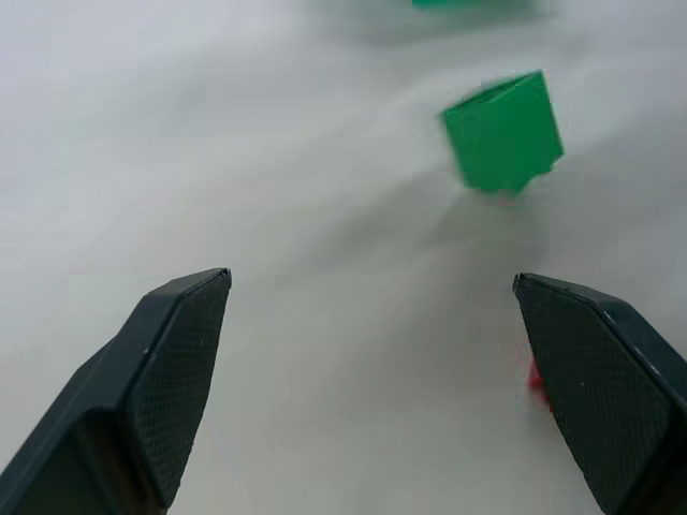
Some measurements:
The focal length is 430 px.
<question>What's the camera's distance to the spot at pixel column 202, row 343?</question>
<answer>8.1 cm, roughly.</answer>
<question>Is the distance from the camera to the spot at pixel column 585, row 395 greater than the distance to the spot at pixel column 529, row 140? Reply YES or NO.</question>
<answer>NO.</answer>
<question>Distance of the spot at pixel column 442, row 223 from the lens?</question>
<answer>About 20.2 cm from the camera.</answer>
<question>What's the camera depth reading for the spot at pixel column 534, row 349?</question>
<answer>It's roughly 9.3 cm from the lens.</answer>
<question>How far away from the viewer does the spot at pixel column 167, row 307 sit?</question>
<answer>The camera is 7.0 cm from the spot at pixel column 167, row 307.</answer>
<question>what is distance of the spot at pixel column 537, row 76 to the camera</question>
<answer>The camera is 17.8 cm from the spot at pixel column 537, row 76.</answer>
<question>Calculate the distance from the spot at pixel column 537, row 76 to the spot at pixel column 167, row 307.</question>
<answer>I get 17.7 cm.</answer>
